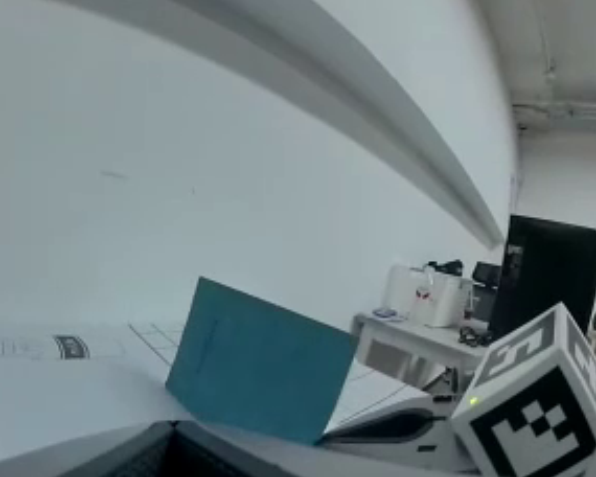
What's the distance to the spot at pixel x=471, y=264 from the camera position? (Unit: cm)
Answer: 282.2 cm
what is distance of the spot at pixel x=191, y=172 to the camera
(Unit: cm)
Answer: 60.7 cm
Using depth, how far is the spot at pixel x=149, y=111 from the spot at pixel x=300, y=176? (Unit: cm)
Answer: 44.7 cm
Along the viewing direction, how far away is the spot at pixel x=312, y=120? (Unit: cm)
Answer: 89.1 cm
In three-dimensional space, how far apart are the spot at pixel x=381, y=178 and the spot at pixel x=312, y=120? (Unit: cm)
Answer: 46.0 cm
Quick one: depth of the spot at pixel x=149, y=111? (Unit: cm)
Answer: 52.0 cm
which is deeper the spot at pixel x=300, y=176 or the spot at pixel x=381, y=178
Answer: the spot at pixel x=381, y=178
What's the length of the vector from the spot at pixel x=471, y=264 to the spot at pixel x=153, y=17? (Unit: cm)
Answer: 297.9 cm
